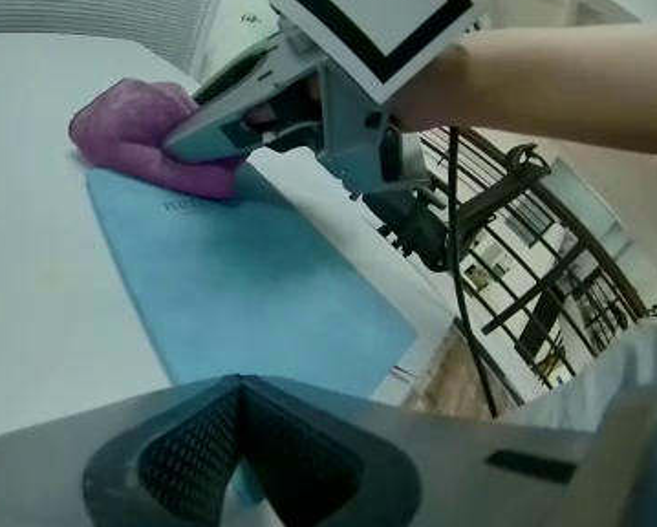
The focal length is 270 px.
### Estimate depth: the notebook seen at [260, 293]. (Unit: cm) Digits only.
15.4

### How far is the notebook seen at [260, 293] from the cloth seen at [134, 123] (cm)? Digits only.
14.2

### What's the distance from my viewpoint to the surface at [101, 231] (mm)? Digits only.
120

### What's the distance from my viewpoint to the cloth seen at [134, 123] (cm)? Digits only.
13.7

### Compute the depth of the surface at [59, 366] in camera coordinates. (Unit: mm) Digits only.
72

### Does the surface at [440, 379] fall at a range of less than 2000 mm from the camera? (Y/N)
Y

